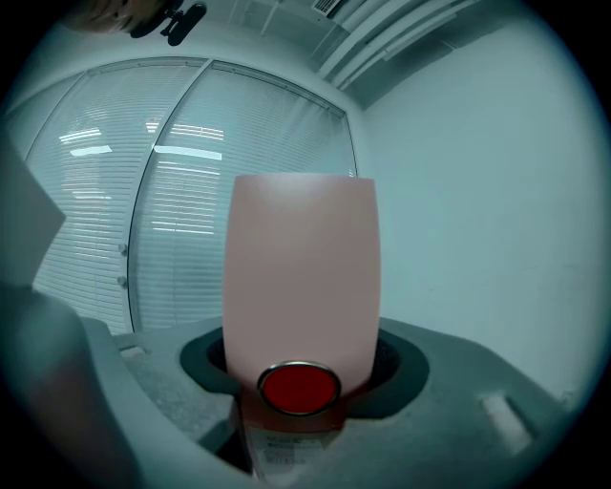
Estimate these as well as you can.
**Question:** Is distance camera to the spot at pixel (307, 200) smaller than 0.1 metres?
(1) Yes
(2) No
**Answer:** (1)

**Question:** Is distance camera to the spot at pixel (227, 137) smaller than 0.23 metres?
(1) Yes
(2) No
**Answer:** (2)

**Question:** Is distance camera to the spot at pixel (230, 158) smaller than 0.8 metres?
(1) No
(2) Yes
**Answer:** (2)

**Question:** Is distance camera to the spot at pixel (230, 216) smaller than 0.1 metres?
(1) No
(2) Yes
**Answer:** (2)

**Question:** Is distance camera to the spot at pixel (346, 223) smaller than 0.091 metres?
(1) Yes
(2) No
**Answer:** (1)

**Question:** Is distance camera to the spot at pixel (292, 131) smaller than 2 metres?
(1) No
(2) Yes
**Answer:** (2)

